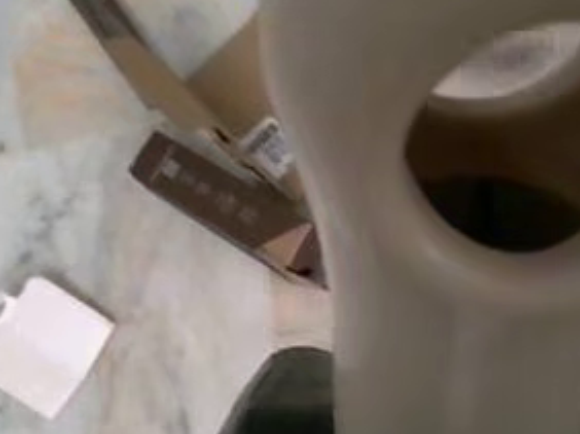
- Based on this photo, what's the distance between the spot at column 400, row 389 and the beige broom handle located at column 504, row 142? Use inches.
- That's roughly 0.9 in.
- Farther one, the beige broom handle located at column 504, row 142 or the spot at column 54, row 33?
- The spot at column 54, row 33 is more distant.
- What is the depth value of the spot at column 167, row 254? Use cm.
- Looks like 73.8 cm.
